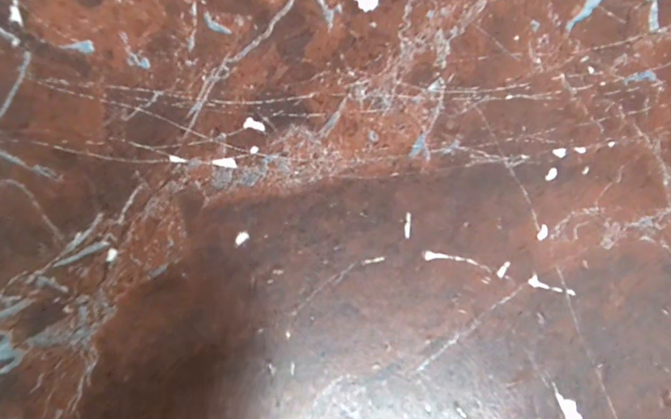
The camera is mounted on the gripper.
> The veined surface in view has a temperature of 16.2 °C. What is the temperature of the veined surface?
The veined surface is at 16.2 °C.
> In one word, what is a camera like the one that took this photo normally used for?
Photography
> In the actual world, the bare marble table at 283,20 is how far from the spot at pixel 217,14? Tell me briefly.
~17 millimeters
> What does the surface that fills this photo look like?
It is a shiny reddish-brown, marble-like surface with white and blue-grey veins and patches.
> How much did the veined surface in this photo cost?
The photo can't tell us what the surface cost.
